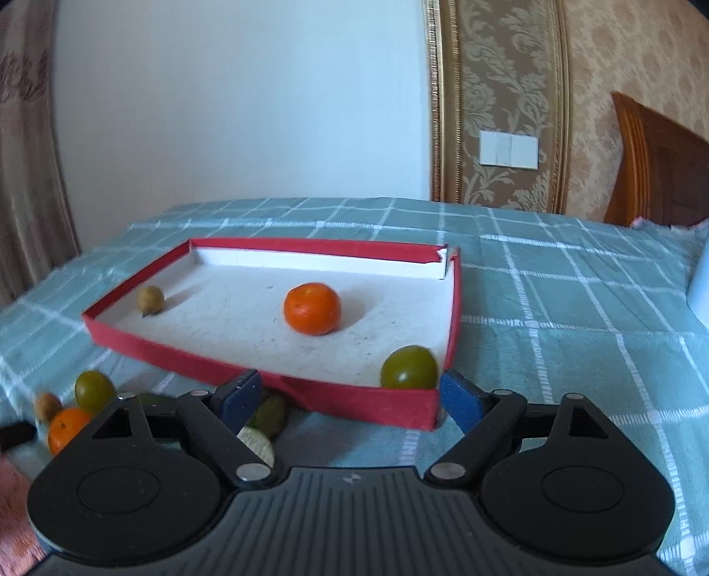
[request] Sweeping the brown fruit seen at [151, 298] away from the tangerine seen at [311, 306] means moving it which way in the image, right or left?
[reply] left
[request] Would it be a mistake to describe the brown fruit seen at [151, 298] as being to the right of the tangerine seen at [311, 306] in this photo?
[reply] yes
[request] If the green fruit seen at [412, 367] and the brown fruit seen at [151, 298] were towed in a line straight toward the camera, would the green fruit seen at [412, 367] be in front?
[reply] yes
